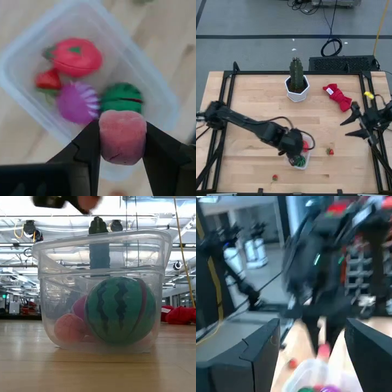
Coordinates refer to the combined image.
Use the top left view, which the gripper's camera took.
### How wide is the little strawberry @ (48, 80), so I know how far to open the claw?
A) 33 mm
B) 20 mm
A

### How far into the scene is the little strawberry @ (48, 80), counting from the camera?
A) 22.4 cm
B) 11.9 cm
A

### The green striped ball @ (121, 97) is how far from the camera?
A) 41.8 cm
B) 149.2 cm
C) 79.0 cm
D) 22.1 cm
D

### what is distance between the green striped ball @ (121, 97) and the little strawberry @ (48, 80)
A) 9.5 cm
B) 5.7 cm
A

